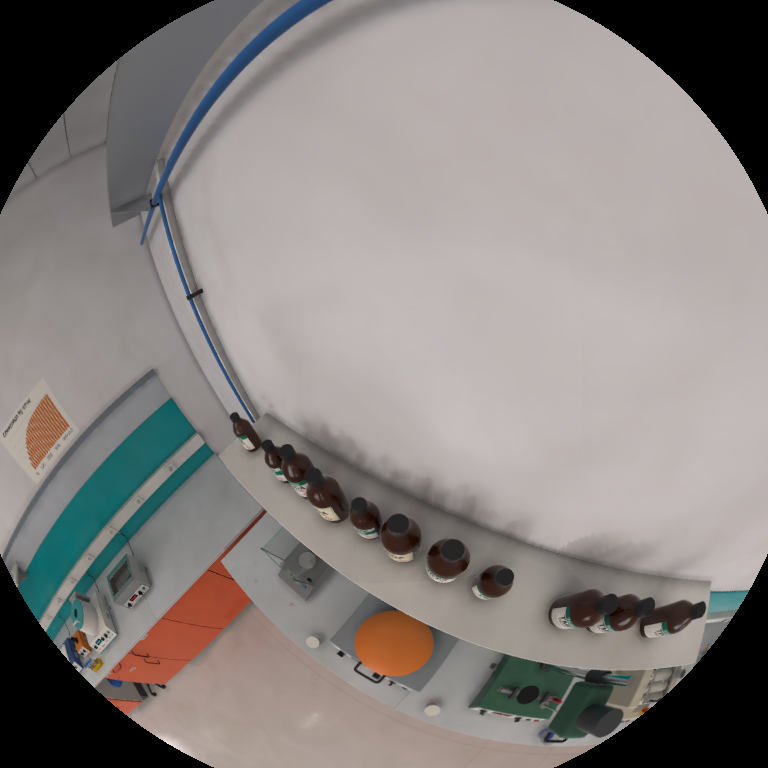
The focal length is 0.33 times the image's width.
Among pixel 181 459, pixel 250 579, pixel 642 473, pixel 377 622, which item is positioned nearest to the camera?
pixel 642 473

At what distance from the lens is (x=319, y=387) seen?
518mm

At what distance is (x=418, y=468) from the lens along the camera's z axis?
48.7 cm

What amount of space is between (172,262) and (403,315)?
108.4 centimetres

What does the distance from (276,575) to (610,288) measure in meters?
1.541

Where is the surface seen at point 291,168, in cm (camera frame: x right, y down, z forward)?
(-12.0, -28.0, 22.9)

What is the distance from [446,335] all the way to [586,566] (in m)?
0.627

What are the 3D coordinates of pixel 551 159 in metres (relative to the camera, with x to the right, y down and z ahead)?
(0.127, -0.171, 0.107)

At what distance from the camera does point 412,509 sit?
0.563 metres

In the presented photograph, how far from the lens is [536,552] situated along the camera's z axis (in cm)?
41.3

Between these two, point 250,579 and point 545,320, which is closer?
point 545,320

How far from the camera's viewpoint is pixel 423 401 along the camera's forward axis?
36.0cm

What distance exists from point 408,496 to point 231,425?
5.724 ft

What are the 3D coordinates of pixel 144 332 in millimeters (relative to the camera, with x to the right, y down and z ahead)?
(-1458, -314, 1027)

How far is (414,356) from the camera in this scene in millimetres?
318

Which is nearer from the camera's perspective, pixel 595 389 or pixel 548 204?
pixel 548 204

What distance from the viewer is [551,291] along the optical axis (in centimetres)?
17.7

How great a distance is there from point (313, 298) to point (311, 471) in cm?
33.1

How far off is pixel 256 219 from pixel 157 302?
140.1cm

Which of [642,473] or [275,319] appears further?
[275,319]

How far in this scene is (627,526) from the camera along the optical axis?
239 mm

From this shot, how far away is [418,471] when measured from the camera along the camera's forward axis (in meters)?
0.495

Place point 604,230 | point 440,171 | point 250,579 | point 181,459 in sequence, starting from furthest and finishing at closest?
point 181,459 > point 250,579 > point 440,171 > point 604,230
